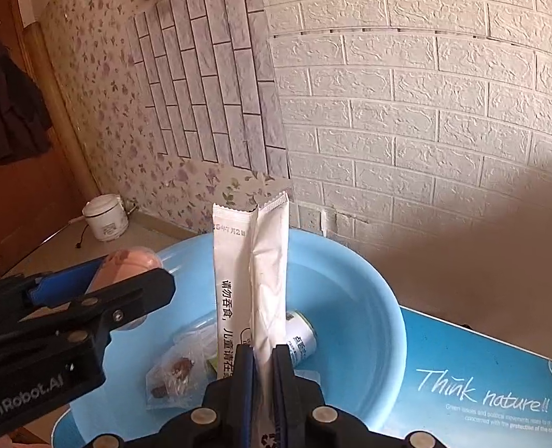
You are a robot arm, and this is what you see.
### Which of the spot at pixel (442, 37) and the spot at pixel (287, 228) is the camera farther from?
The spot at pixel (442, 37)

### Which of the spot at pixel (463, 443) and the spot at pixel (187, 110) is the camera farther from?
The spot at pixel (187, 110)

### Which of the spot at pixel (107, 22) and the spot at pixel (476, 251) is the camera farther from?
The spot at pixel (107, 22)

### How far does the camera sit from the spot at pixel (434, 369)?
0.253 m

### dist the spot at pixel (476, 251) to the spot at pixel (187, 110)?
0.955 m

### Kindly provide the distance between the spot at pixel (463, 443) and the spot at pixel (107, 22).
1.551 m

